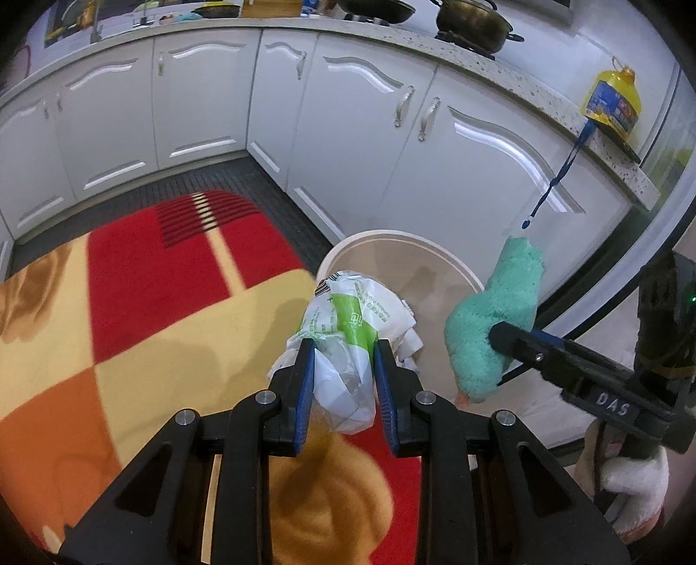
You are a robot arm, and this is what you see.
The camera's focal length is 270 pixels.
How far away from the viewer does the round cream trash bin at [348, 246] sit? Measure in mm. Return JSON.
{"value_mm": 360}
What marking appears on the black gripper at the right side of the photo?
The black gripper at the right is marked with the white letters "DAS".
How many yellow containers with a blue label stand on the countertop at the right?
One container.
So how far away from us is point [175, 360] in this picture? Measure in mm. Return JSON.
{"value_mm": 148}
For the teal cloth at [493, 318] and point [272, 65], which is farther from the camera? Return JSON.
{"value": "point [272, 65]"}
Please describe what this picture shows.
The picture shows a black gripper holding a white and green plastic bag by a round cream bin in a kitchen with white cabinets, while a second gripper at the right holds a teal cloth and a large colorful blanket-like surface covers the left.
